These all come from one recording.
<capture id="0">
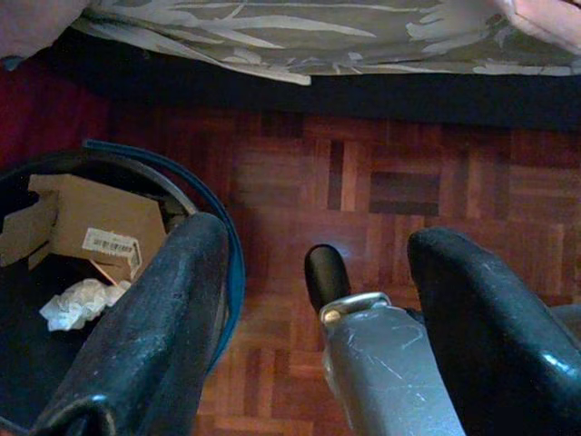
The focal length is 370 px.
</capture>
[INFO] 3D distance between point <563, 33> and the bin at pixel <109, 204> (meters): 0.496
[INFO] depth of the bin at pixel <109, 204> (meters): 0.467
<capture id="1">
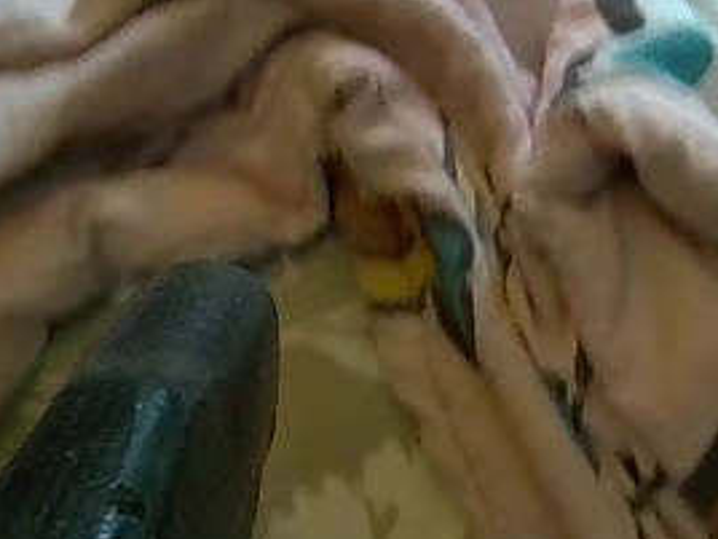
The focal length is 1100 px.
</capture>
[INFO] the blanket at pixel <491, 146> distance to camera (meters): 0.280
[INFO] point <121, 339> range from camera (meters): 0.084
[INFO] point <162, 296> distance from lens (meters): 0.095
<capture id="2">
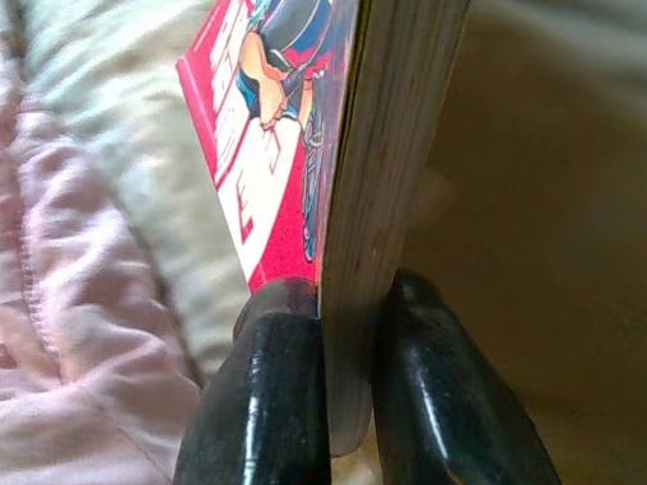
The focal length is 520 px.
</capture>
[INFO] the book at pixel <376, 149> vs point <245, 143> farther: point <245, 143>
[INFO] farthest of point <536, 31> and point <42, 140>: point <42, 140>
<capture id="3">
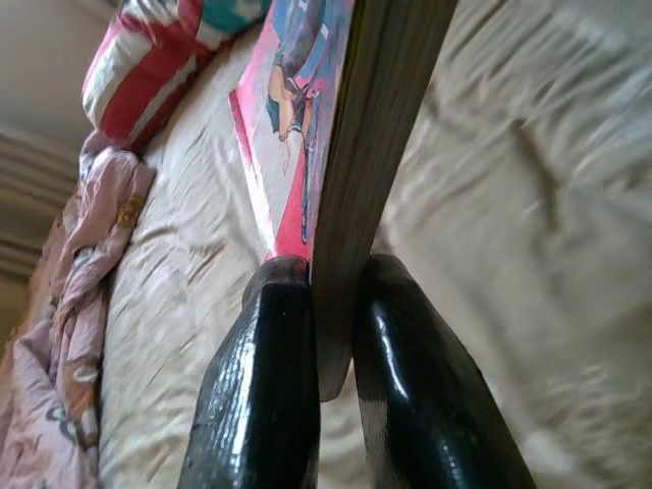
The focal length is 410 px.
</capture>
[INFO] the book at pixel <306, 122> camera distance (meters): 0.120
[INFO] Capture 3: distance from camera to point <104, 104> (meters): 0.982
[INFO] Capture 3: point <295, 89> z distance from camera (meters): 0.135
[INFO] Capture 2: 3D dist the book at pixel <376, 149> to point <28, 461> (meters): 0.130
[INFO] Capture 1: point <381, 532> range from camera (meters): 0.301
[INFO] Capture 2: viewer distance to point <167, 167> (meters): 0.233
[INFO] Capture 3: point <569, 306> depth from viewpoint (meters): 0.218
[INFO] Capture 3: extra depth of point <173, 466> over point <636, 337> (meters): 0.271
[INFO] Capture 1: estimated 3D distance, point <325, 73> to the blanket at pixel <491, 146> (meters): 0.050
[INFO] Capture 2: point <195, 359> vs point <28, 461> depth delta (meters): 0.043
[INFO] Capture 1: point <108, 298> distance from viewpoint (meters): 0.313
